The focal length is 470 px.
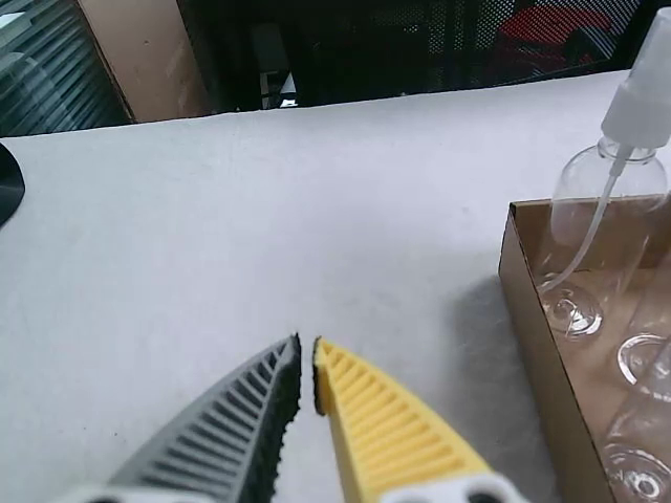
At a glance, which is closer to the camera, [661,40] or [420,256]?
[661,40]

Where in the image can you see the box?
(545, 314)

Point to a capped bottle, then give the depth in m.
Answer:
(608, 199), 0.188 m

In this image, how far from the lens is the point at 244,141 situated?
0.423 m

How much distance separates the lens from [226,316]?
0.281 meters

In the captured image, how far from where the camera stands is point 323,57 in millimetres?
608

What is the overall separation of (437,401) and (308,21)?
1.653ft

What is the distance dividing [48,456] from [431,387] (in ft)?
0.624

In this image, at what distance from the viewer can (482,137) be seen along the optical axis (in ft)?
1.259

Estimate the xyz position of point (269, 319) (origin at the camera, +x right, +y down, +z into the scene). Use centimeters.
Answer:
(-3.8, 3.8, 27.6)

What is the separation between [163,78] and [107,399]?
99.5 centimetres

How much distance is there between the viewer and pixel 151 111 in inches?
40.32

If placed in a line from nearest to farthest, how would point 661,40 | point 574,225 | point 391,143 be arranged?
point 661,40
point 574,225
point 391,143

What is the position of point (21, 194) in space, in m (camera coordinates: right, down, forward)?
(-0.263, -0.050, 0.397)

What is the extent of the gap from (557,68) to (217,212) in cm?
49.6

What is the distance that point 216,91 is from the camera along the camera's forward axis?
4.201 ft

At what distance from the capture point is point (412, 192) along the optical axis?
34.5 centimetres

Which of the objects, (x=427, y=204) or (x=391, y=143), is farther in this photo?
(x=391, y=143)

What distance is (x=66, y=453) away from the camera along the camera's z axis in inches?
9.11
